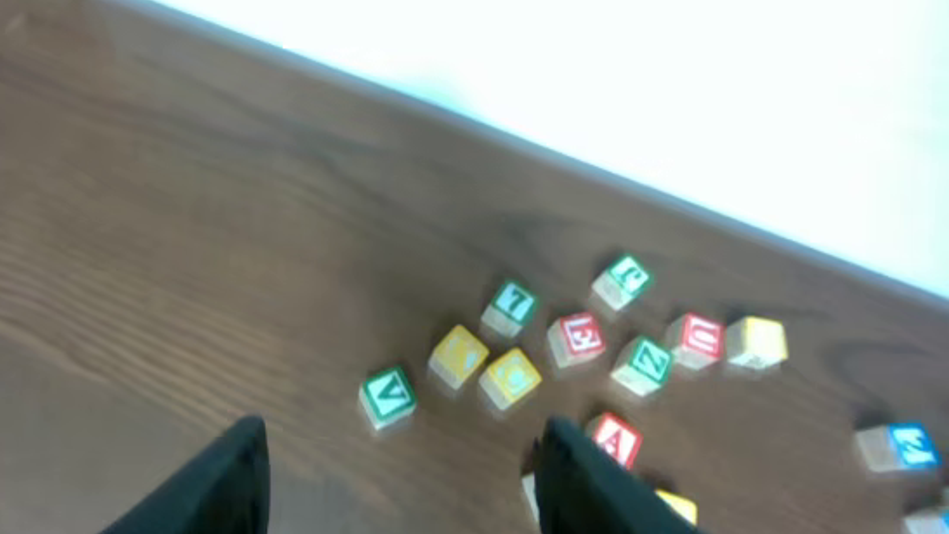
jaw tips to the green-faced cube at 507,316 forward along the gripper's pointing direction (m): 0.285
distance camera to the yellow-faced cube at 460,354 (m): 0.402
the yellow-faced cube at 460,354 left-right relation to gripper: right
